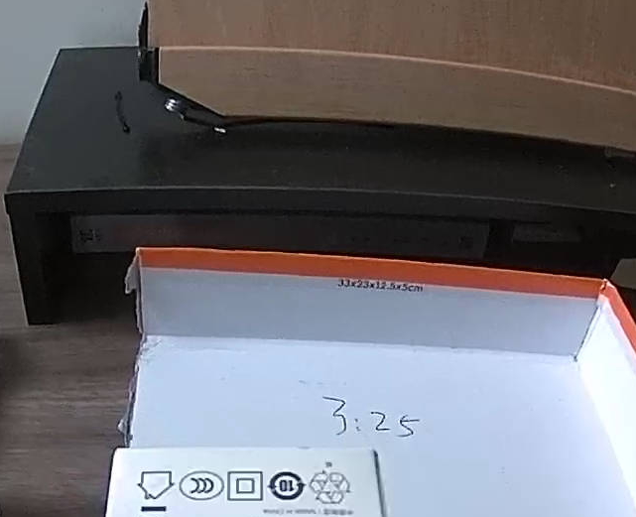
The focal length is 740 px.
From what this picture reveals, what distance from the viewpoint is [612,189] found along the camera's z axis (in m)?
0.385

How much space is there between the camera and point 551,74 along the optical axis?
401 mm

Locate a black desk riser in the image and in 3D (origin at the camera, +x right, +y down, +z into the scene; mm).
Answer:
[409,211], at (43, -23, 354)

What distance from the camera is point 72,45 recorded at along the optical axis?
0.485 metres

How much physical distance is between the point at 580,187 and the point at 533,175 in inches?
1.06

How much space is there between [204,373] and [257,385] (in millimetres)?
25

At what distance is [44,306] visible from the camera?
1.133 feet

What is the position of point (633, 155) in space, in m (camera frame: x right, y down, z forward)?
(0.189, -0.069, 0.417)

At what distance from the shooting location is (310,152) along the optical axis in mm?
362

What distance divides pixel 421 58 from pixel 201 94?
0.116 metres

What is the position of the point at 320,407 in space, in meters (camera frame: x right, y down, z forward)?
(0.002, 0.066, 0.324)

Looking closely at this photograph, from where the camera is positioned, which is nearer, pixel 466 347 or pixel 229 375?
pixel 229 375

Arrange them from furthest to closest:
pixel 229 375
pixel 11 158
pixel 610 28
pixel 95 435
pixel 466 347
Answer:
1. pixel 11 158
2. pixel 610 28
3. pixel 466 347
4. pixel 229 375
5. pixel 95 435

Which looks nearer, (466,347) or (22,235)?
(22,235)

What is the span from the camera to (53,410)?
306 mm

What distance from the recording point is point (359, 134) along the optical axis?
386mm

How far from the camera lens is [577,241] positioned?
0.461 metres

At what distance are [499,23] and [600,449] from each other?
0.227 meters
